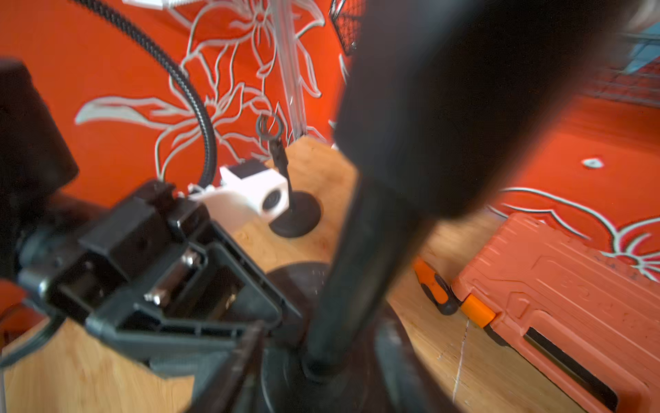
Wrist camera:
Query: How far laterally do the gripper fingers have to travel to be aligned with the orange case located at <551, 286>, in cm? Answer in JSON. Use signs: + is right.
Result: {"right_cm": 30.4}
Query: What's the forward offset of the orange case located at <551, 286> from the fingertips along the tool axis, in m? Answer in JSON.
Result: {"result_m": 0.169}
